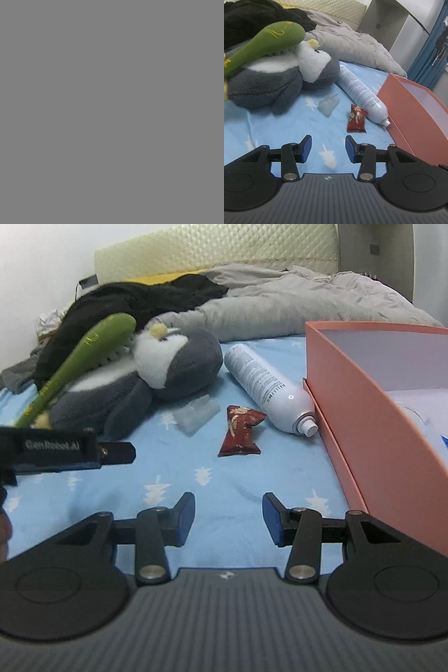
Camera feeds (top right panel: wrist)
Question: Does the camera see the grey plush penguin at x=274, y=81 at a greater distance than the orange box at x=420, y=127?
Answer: no

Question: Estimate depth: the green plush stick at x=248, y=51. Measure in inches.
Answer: 6.4 in

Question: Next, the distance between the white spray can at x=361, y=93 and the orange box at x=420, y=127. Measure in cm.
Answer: 18.0 cm

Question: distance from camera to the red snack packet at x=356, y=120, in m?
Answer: 0.295 m

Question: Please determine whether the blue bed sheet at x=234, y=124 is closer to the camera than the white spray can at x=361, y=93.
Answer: yes

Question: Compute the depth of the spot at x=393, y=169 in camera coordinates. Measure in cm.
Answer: 6.4 cm

